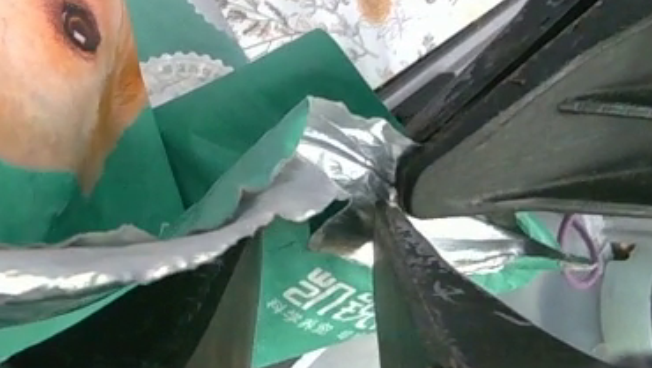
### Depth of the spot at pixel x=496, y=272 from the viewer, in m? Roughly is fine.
About 0.16 m.

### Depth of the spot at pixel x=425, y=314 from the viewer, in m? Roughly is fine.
About 0.09 m.

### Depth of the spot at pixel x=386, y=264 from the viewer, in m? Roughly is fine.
About 0.11 m.

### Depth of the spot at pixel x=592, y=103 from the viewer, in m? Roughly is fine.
About 0.15 m.

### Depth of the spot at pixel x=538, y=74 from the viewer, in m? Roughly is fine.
About 0.14 m.

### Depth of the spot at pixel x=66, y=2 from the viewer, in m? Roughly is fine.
About 0.13 m.

